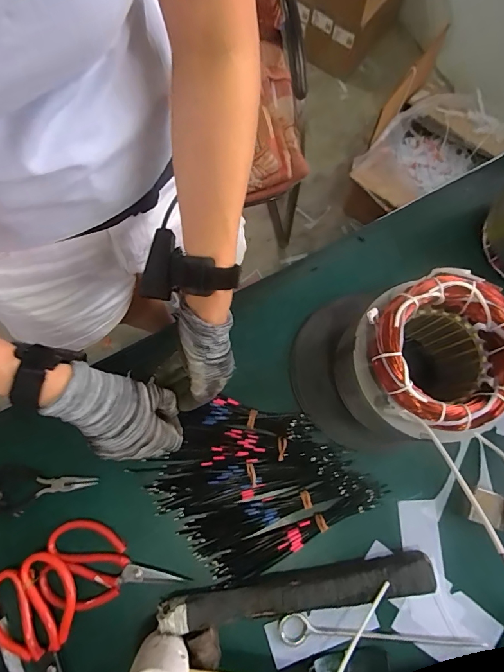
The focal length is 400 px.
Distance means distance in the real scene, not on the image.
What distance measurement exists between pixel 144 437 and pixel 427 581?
1.108ft

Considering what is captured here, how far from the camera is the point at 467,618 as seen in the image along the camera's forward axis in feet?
1.460

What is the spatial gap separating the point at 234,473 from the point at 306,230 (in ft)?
3.466

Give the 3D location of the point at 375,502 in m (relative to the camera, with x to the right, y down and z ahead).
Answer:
(0.142, 0.191, 0.459)

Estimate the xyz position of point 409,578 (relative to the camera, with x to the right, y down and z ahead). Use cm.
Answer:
(16.8, 25.8, 42.6)

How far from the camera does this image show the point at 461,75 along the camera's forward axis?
4.574 feet

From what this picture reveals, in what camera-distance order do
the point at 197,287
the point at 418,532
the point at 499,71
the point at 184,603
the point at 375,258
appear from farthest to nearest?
the point at 499,71, the point at 375,258, the point at 418,532, the point at 184,603, the point at 197,287

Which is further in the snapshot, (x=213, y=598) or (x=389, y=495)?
(x=389, y=495)

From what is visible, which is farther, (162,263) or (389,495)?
(389,495)

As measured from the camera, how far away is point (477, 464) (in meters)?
0.485

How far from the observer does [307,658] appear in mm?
427

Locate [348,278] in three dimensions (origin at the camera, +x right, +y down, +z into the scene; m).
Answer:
(0.131, -0.078, 0.540)

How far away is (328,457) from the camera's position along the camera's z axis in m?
0.471

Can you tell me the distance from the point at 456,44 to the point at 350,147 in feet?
1.578

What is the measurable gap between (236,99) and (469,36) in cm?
133.4

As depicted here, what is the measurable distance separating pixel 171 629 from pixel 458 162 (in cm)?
128.0

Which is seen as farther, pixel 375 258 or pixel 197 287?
pixel 375 258

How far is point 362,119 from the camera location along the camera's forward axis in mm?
1433

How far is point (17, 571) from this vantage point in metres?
0.427

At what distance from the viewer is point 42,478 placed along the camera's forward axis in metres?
0.455

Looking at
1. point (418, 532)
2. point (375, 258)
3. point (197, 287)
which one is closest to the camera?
point (197, 287)

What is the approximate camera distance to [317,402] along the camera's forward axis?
0.483 metres

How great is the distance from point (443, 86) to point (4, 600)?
72.13 inches
